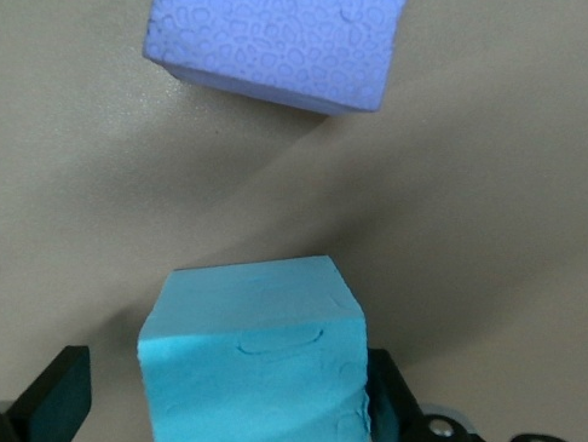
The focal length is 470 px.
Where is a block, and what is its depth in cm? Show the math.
Position in the image: (252, 349)
Opposite edges: (142, 367), (366, 361)
Apparent span = √((366 - 142)² + (367 - 361)²) = 224 px
True span ≈ 5.8 cm
Depth = focal length × true span / apparent span = 470 × 5.8 / 224 = 12.2 cm
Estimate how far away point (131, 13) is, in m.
0.17
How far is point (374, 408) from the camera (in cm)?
13.2
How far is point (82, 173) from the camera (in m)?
0.17
